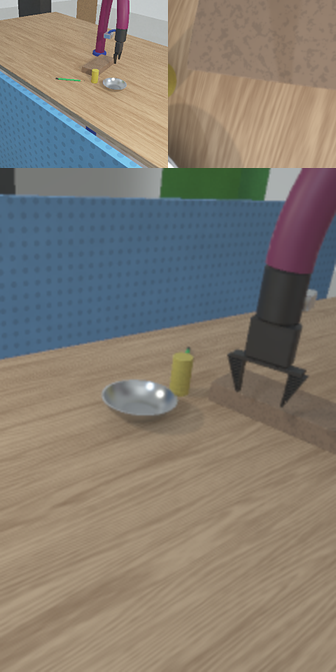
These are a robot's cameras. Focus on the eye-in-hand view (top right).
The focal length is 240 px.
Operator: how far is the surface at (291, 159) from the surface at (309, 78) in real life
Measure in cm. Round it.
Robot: 8 cm
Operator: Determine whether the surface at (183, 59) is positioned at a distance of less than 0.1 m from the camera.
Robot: nope
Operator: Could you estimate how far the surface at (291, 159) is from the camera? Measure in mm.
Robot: 190 mm
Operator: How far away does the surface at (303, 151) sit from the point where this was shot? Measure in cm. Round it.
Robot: 19 cm
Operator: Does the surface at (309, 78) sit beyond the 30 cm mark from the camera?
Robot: nope
